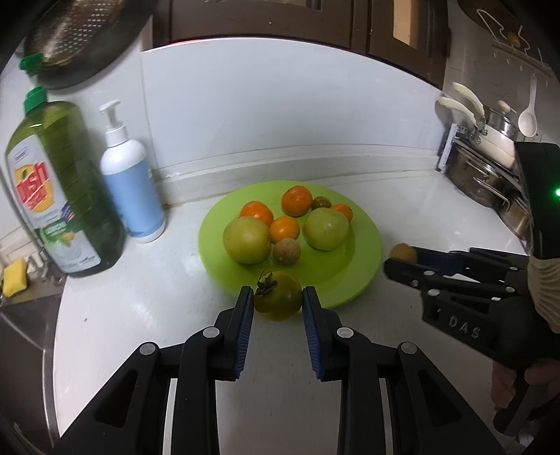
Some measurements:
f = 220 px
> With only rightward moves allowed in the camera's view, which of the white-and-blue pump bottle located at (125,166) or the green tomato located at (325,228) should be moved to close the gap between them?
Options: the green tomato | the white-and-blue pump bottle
the white-and-blue pump bottle
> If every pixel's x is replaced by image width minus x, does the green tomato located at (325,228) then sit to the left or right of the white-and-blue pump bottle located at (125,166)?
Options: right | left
left
